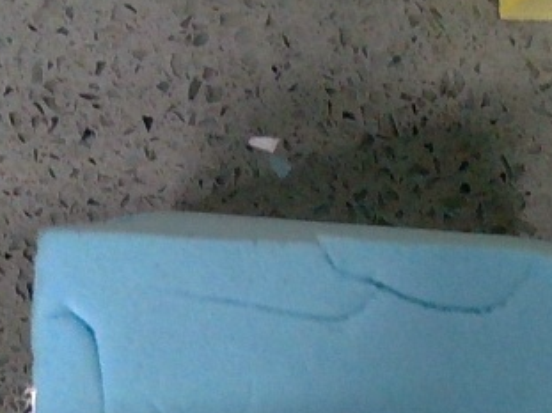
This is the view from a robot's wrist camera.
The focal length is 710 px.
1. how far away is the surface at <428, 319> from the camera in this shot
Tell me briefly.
The surface at <428, 319> sits about 5.6 centimetres away.
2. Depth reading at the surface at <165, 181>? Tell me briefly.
About 11.5 centimetres.
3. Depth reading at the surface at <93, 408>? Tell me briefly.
5.9 centimetres from the camera.
